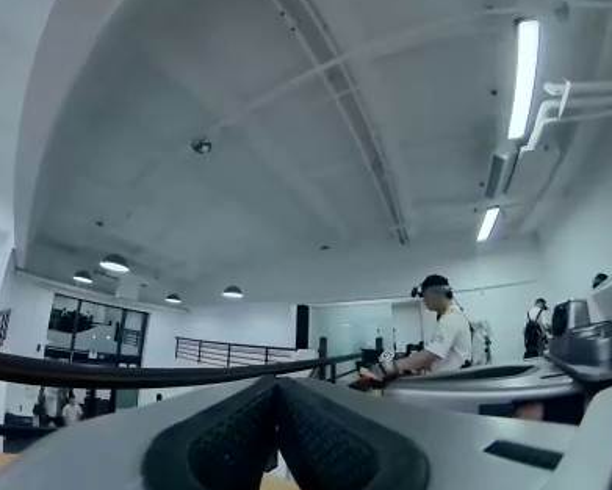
[request] How far away does the spot at 426,119 sit from the point where this was shot? Use metres.
[reply] 2.54
[request] what depth is the spot at 205,371 at
Use metres.
[reply] 0.99
[request] Please tell me the depth of the spot at 288,216 as seen from the camera. Use metres.
[reply] 4.34
[request] Is the separation between the spot at 265,116 and the camera under 1.3 m?
[reply] No.
